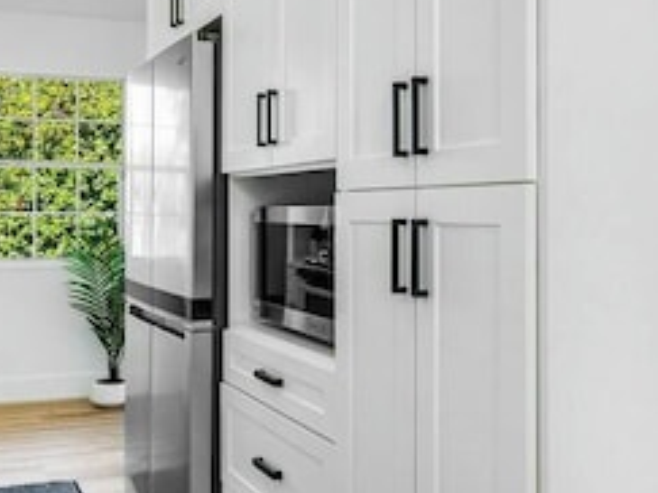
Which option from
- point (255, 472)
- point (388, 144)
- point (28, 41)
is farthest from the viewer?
point (28, 41)

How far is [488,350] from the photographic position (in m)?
1.44

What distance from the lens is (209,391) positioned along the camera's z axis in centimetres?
267

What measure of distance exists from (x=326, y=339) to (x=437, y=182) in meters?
0.73

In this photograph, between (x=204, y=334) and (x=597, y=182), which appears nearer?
(x=597, y=182)

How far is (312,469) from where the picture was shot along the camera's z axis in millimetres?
2088

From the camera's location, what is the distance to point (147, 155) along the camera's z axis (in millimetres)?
3176

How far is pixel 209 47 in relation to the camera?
102 inches

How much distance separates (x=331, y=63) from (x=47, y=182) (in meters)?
4.24

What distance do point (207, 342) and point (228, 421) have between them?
245 mm

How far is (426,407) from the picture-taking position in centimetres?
160

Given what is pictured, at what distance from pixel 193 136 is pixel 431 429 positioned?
1.42m

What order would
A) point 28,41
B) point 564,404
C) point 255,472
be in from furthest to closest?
point 28,41
point 255,472
point 564,404

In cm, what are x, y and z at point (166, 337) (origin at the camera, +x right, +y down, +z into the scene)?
(-55, 30, 289)

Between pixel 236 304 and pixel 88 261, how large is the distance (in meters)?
3.13

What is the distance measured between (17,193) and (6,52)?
925 mm

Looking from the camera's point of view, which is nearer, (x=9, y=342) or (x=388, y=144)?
(x=388, y=144)

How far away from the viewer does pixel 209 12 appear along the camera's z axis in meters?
2.68

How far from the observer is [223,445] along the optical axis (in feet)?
8.73

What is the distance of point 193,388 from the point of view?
8.76ft

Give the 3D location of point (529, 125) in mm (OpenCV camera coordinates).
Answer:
(297, -182, 1351)

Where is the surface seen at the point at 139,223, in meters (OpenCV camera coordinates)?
(-0.74, -0.09, 3.30)

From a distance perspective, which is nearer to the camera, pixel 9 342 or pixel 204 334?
pixel 204 334
